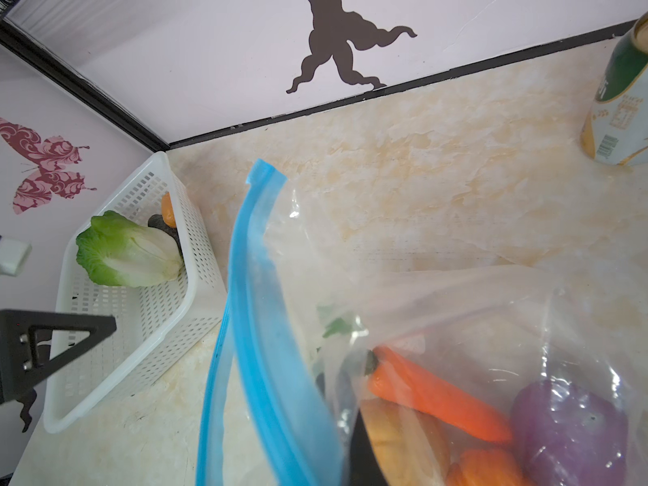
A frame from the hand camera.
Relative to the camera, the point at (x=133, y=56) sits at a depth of 54.4 cm.
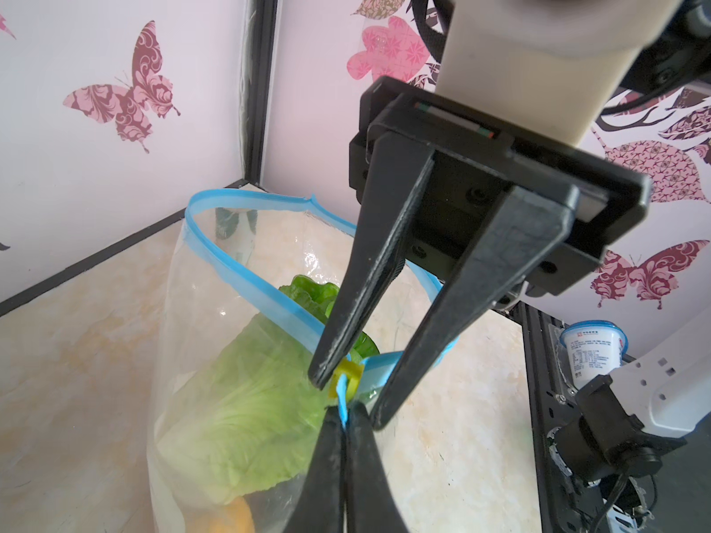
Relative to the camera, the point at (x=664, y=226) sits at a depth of 54.1 cm.
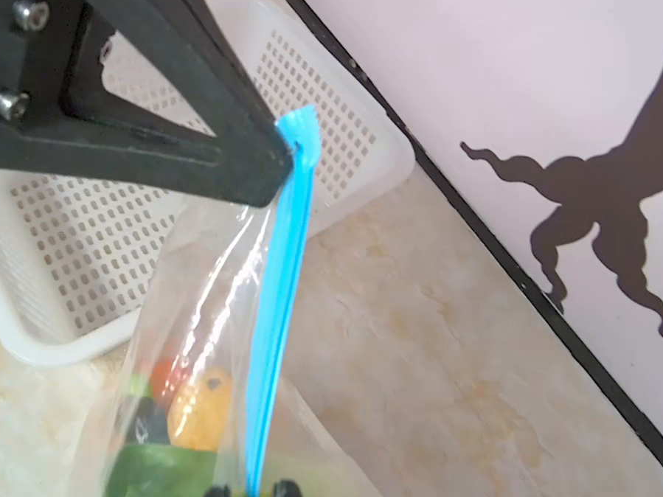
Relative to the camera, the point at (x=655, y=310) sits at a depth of 50.4 cm.
